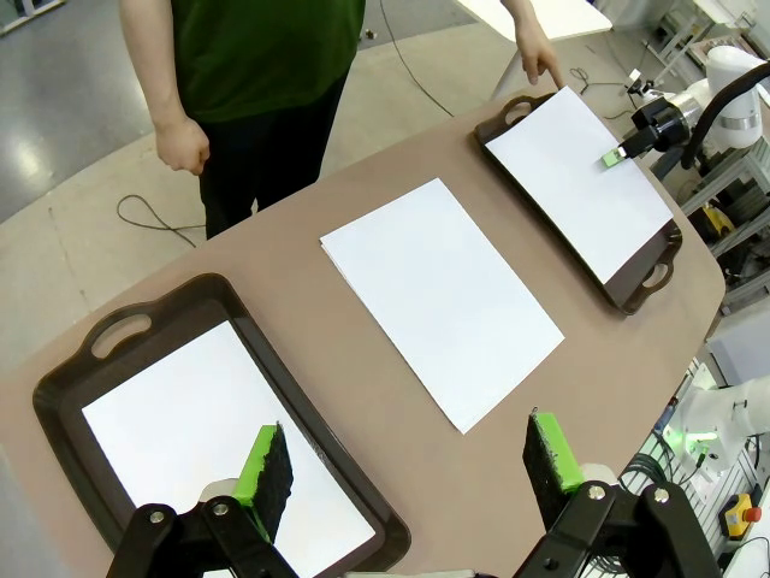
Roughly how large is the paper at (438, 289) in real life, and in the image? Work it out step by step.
Physical size ≈ 30.0 cm
Opposite edges: (377, 211), (514, 387)
Size in the image = √((514 − 377)² + (387 − 211)²) = 223 px
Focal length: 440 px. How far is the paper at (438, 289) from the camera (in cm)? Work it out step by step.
Distance from the camera = focal length × physical size ÷ size in the image = 440 × 30.0 ÷ 223 = 59.2 cm
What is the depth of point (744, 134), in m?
0.480
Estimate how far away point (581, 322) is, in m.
0.602
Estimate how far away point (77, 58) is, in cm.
162.6
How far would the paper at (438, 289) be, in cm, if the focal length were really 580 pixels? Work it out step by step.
Distance from the camera = focal length × physical size ÷ size in the image = 580 × 30.0 ÷ 223 = 78.0 cm
